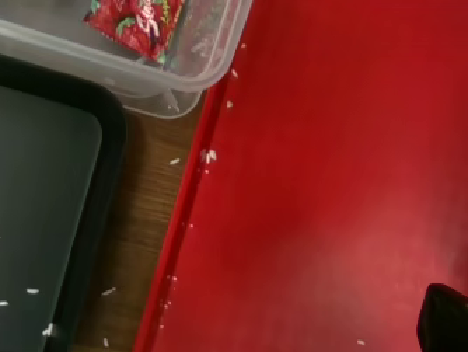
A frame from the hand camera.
1. Lateral shift needed to align the end effector with the red tray at x=402, y=62 in inches? Reply in plain English.
For the red tray at x=402, y=62: 6.0 inches right.
2. Could you tell me how far to the left or right the black tray at x=51, y=131 is from the fingers in inches? Reply in plain English.
Best guess: 3.5 inches left.
3. Give me the depth of the black tray at x=51, y=131. (in inches) Reply in plain English.
The camera is 10.6 inches from the black tray at x=51, y=131.
4. Estimate how far from the lens the red tray at x=402, y=62 is. (in inches) Reply in plain English.
About 13.6 inches from the camera.
